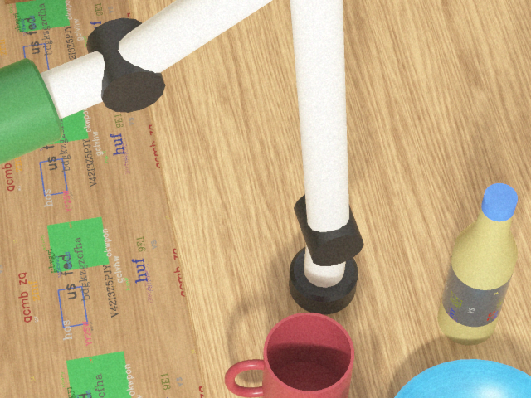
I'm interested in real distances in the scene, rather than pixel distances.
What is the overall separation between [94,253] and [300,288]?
3.663 feet

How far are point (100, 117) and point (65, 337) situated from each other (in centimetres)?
44.8

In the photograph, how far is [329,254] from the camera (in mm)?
1438

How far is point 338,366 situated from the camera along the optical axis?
146.9 cm

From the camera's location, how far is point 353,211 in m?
1.601

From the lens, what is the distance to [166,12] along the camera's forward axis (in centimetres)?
117.8

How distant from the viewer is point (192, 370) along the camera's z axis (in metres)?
2.463

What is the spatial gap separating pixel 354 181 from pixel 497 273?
0.267 meters

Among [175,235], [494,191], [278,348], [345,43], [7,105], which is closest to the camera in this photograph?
[7,105]

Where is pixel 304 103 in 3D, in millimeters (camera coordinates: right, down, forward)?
(33, -79, 1246)

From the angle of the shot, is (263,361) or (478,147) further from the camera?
(478,147)

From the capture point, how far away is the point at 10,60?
9.176ft

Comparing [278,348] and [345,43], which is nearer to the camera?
[278,348]

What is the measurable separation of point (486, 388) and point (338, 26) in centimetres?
47.1

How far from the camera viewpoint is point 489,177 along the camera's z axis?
64.05 inches

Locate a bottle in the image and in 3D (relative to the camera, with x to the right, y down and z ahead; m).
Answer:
(480, 270), at (0.200, 0.067, 1.397)

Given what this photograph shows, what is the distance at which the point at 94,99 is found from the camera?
1.223 m

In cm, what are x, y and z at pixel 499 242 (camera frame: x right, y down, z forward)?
(21.4, 4.0, 137.6)
